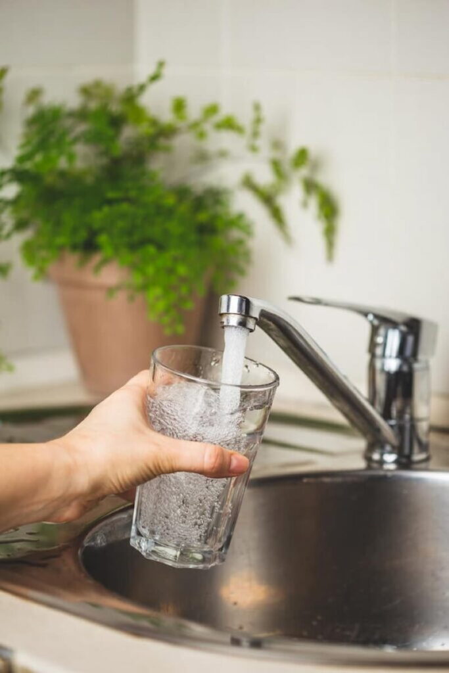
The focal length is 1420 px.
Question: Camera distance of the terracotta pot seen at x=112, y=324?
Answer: 1.376 m.

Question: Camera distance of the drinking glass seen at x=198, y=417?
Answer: 0.884 m.

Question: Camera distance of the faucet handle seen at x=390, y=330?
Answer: 1.135 m.

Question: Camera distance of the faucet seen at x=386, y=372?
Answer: 1.142 m.

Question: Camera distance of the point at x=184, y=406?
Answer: 0.888 m.

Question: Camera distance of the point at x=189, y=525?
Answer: 0.900 m.

